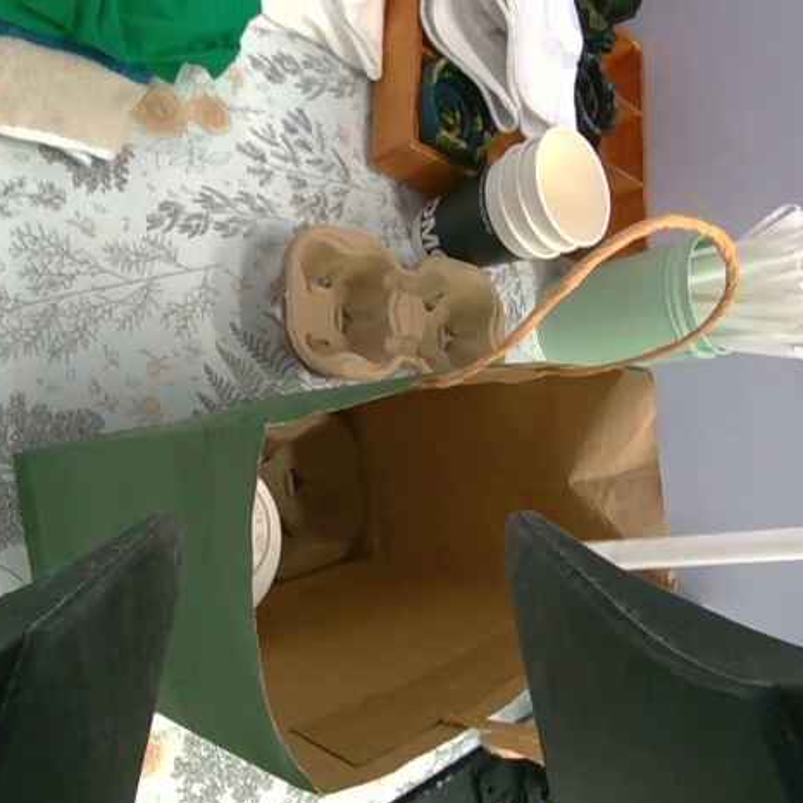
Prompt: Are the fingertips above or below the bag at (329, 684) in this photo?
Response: above

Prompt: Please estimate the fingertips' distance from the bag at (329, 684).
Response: 6.8 inches

